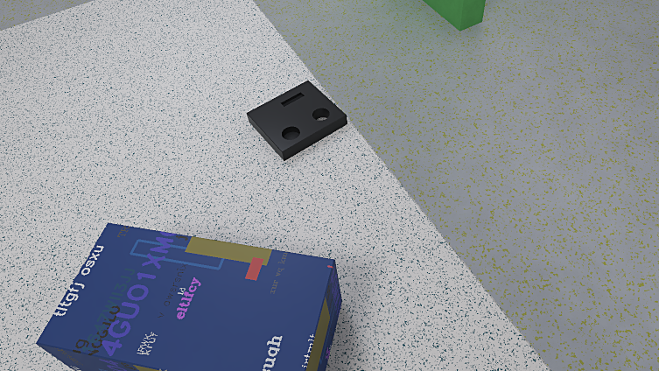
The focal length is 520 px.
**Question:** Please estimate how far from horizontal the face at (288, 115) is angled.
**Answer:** 0 deg

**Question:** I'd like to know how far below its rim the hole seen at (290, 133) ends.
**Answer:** 8 mm

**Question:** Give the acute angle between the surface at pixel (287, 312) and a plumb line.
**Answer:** 90 deg

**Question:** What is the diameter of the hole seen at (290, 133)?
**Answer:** 18 mm

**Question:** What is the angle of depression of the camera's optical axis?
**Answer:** 52 deg

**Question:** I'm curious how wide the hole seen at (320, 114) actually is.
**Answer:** 17 mm

